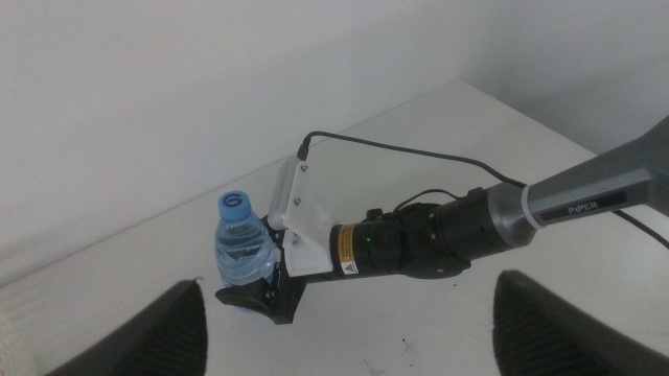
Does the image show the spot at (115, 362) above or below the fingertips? below
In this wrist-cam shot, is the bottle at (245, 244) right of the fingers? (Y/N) N
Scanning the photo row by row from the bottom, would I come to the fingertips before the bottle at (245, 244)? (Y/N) Y
